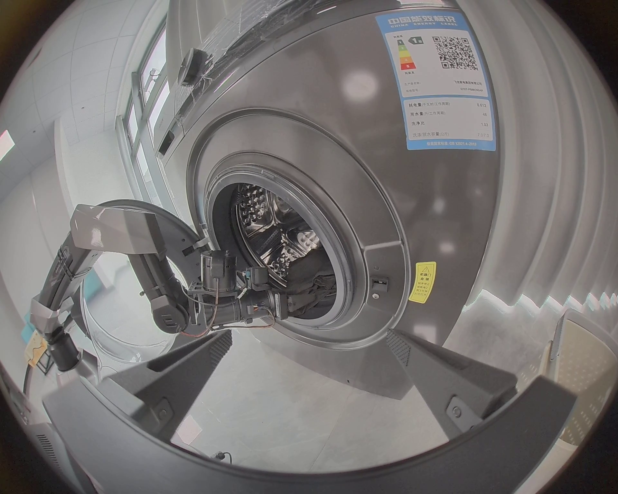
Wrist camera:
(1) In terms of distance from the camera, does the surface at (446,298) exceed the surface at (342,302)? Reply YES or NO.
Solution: NO
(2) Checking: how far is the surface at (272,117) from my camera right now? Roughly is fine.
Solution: 136 mm
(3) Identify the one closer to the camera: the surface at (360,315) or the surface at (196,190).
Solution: the surface at (360,315)
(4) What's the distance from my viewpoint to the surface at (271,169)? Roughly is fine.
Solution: 177 mm
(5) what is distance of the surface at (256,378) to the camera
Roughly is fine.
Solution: 493 mm
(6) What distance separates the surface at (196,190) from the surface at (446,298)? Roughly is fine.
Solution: 429 mm
